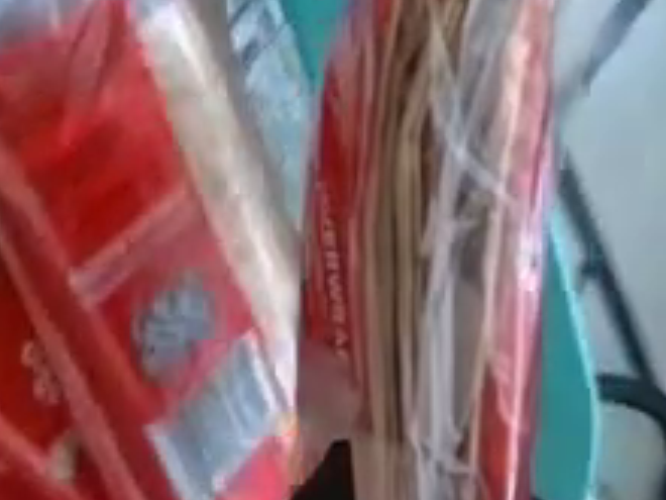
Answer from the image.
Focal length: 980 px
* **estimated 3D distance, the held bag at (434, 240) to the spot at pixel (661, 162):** 220 centimetres.
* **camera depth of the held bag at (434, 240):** 7 centimetres.
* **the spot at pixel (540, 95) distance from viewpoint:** 8 centimetres.
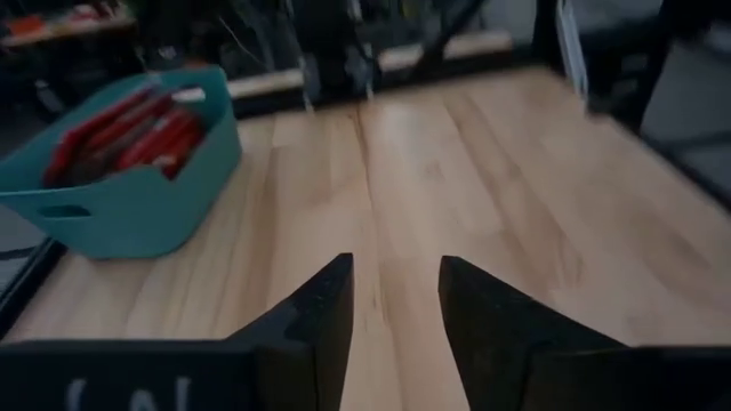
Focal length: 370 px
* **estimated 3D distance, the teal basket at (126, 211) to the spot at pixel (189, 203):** 7 centimetres.
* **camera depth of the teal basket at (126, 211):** 36 centimetres.
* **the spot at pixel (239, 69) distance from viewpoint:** 300 centimetres.
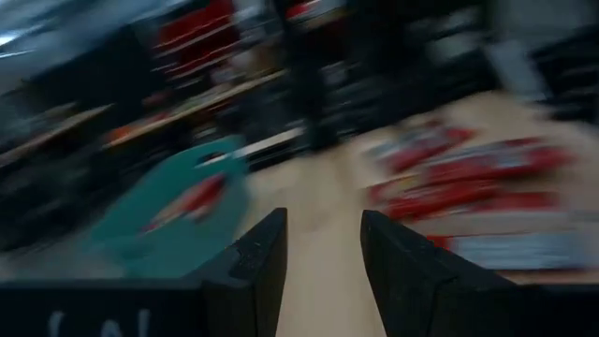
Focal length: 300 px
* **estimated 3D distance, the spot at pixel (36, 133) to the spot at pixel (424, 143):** 411 centimetres.
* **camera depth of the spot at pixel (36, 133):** 323 centimetres.
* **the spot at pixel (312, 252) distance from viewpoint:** 41 centimetres.
